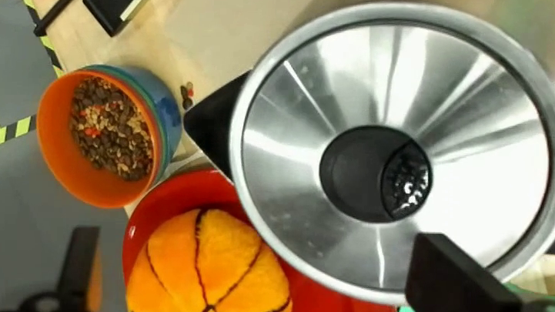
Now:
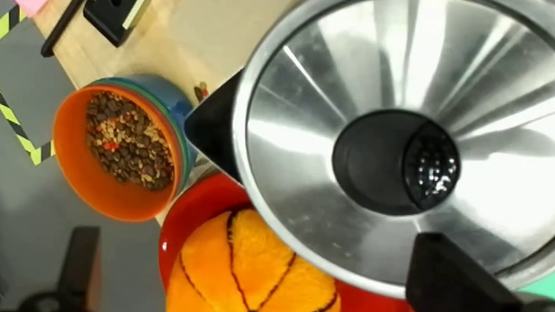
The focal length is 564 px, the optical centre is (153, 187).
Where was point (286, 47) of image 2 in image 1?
[287, 60]
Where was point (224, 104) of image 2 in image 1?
[221, 103]
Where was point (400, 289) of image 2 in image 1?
[364, 291]
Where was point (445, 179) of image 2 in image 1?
[417, 194]
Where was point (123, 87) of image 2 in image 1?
[114, 76]
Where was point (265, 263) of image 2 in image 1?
[228, 261]
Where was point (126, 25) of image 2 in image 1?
[124, 17]
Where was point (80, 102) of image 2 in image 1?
[69, 84]
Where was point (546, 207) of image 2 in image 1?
[499, 228]
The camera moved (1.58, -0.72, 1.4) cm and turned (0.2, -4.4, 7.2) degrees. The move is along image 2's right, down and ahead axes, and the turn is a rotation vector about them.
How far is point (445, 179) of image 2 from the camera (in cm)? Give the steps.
In image 1: (417, 194)
Lens distortion: small
Without the rotation = (417, 194) rotated by (-0.2, 4.4, -7.2) degrees = (471, 159)
Shift in x = 471 - 445 = 26 px
Pixels from centre = 471 - 153 = 318 px
Depth = (focal length * move right - pixels from centre * move ahead) / shift = (564 * 1.58 - 318 * 1.4) / 26 = (891.12 - 445.2) / 26 = 445.92 / 26 = 17.2 cm
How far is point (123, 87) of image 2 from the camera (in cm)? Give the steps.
In image 1: (114, 76)
Lens distortion: small
Without the rotation = (114, 76) rotated by (-0.2, 4.4, -7.2) degrees = (144, 81)
Shift in x = 144 - 123 = 21 px
Pixels from centre = 144 - 153 = -9 px
Depth = (focal length * move right - pixels from centre * move ahead) / shift = (564 * 1.58 - (-9) * 1.4) / 21 = (891.12 - (-12.6)) / 21 = 903.72 / 21 = 43.0 cm
